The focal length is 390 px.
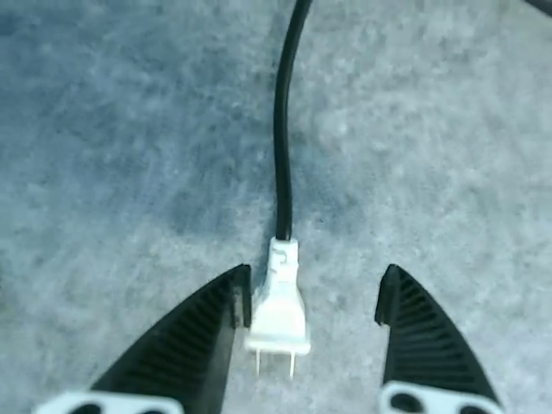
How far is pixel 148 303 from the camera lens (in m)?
0.152

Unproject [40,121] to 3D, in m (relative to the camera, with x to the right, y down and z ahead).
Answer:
(-0.078, -0.028, 0.133)

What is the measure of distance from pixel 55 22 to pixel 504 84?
0.148 meters

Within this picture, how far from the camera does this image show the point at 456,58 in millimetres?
130

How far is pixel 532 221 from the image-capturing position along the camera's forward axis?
14.6 cm

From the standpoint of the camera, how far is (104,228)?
0.472 feet

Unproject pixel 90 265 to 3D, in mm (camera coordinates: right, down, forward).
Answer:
(-68, 23, 148)

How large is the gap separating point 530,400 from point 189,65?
0.639 feet

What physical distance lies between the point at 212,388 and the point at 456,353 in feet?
0.182

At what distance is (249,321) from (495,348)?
0.108 metres

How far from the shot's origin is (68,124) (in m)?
0.133

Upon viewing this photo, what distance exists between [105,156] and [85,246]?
0.115 ft

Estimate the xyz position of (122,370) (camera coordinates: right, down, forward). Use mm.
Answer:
(-33, 36, 86)

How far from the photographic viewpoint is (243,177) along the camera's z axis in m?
0.139

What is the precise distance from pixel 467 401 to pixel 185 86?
0.115 metres

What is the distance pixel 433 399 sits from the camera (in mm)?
70

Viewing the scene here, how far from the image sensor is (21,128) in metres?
0.133

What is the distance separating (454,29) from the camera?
12.7 cm
